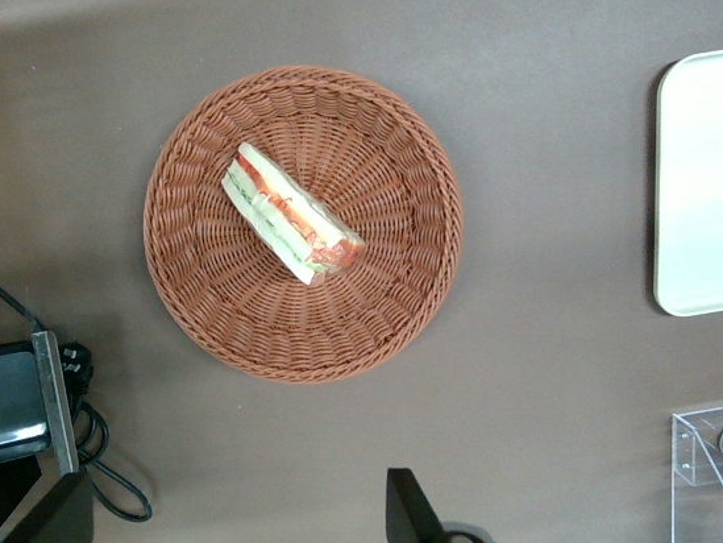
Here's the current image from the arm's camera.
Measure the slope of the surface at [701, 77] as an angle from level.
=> 1°
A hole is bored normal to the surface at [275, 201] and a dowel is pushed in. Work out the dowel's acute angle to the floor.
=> 49°
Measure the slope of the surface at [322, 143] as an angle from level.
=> 7°
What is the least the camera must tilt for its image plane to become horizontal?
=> 16°
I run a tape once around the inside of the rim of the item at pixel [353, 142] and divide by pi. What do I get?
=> 10.8 inches
